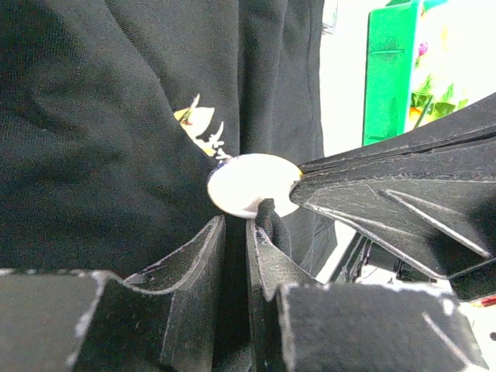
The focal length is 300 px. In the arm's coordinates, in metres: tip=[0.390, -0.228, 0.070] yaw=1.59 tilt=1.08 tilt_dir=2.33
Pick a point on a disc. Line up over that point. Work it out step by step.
Disc: pixel (249, 178)
Where the gripper would land: (185, 210)
Offset right in the image: about -0.012 m (as if seen from straight overhead; perspective puts the point's pixel right of the landing spot)
Offset up in the image: about 0.027 m
Image right, in the arm's axes = (cos(yaw), sin(yaw)) = (cos(1.59), sin(1.59)) = (-0.019, 1.000)
Image up, in the arm's axes = (-sin(yaw), cos(yaw)) = (-1.000, -0.019)
Move = offset right * image right + offset up * image up = -0.012 * (-0.019, 1.000) + 0.027 * (-1.000, -0.019) = (-0.027, -0.013) m
Target = tip + move = (0.390, -0.228) + (-0.027, -0.013) = (0.363, -0.241) m
Length of the move = sqrt((-0.027)^2 + (-0.013)^2) = 0.030 m
Lined up before the move (within 0.02 m)? 0.030 >= 0.02, so no
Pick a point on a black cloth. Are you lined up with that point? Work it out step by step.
Black cloth: pixel (104, 172)
Where the gripper would land: (185, 210)
Offset right in the image: about -0.045 m
Offset up in the image: about 0.028 m
Image right, in the arm's axes = (cos(yaw), sin(yaw)) = (cos(1.59), sin(1.59)) = (-0.019, 1.000)
Image up, in the arm's axes = (-sin(yaw), cos(yaw)) = (-1.000, -0.019)
Move = offset right * image right + offset up * image up = -0.045 * (-0.019, 1.000) + 0.028 * (-1.000, -0.019) = (-0.027, -0.046) m
Target = tip + move = (0.390, -0.228) + (-0.027, -0.046) = (0.363, -0.274) m
Length of the move = sqrt((-0.027)^2 + (-0.046)^2) = 0.053 m
Lined up (within 0.02 m)? 0.053 >= 0.02, so no
